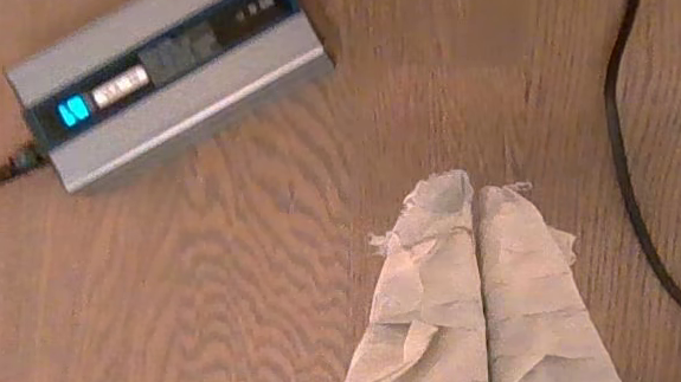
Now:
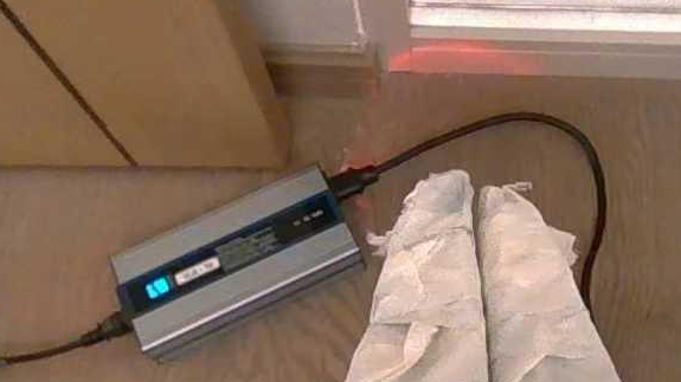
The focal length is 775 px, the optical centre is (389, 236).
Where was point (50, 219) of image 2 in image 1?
out of view
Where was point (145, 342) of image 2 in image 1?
[68, 180]
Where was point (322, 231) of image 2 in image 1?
[275, 25]
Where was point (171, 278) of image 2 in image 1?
[88, 97]
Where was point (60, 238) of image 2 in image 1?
out of view
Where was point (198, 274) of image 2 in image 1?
[122, 92]
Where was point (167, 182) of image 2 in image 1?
out of view
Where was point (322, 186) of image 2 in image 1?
out of view
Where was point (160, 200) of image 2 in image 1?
out of view
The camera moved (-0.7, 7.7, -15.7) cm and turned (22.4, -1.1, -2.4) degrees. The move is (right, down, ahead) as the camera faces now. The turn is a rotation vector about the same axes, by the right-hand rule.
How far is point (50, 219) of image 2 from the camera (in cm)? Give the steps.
Match in image 1: out of view, so can't triangulate
Depth ≈ 83.8 cm
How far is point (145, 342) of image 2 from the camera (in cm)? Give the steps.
Match in image 1: (68, 180)
Lens distortion: small
With the camera's turn undone = (68, 180) rotated by (-22.4, 1.1, 2.4) degrees = (67, 477)
Parallax in y = 477 - 342 = 135 px
Pixels from centre = 477 - 236 = 241 px
Depth = (focal length × move down - pixels from centre × move ahead) / parallax = (775 × 7.7 - 241 × (-15.7)) / 135 = (5967.5 - (-3783.7)) / 135 = 9751.2 / 135 = 72.2 cm
